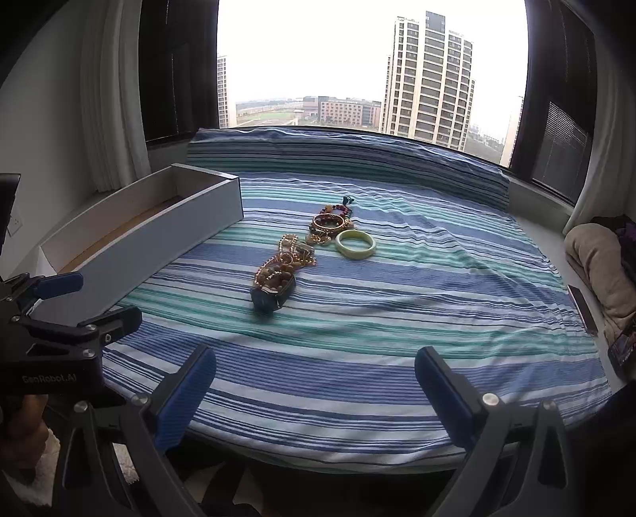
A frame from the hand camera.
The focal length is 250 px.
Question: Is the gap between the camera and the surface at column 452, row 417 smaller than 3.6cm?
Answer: No

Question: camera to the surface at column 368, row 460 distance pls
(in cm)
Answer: Roughly 19.2cm

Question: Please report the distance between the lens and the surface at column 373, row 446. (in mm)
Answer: Roughly 203mm

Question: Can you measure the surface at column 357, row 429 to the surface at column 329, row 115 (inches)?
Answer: Roughly 37.2in

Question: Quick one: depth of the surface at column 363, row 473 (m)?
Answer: Roughly 0.190m

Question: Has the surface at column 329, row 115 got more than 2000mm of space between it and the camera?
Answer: No

